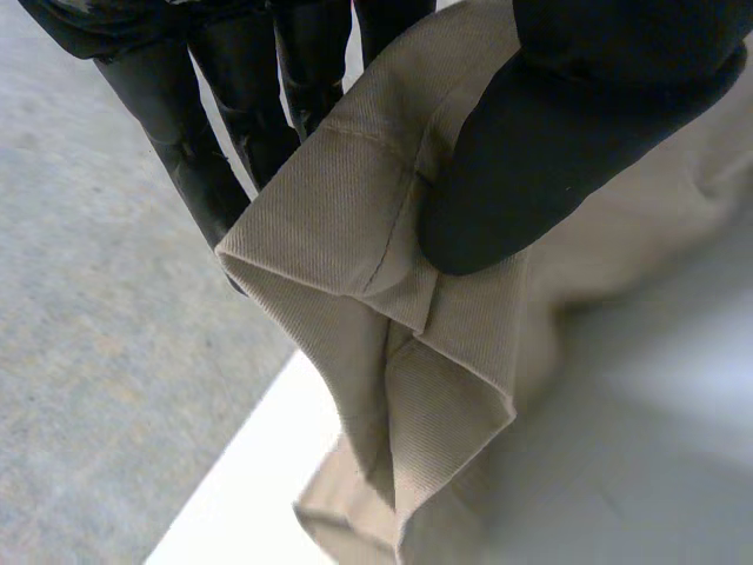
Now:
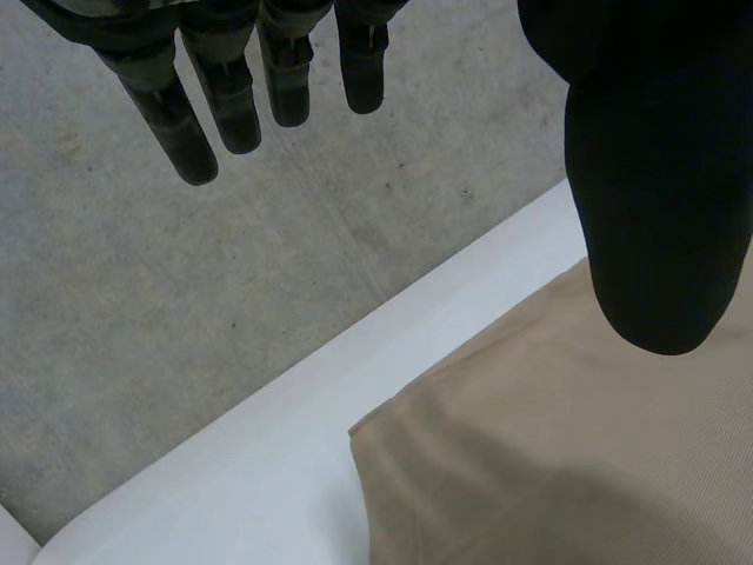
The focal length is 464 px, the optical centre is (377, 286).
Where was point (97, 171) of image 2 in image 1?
out of view
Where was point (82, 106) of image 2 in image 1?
out of view
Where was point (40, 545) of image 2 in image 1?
out of view
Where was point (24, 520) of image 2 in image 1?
out of view
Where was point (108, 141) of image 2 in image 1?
out of view
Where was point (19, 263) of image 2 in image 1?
out of view
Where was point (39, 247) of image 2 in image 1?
out of view
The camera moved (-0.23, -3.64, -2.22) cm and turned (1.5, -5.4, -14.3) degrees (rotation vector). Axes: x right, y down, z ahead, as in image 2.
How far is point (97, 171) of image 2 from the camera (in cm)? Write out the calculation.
Same point in image 1: out of view, so can't triangulate
Depth ≈ 57.7 cm
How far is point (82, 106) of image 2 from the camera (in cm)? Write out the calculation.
Same point in image 1: out of view, so can't triangulate
Depth ≈ 57.0 cm
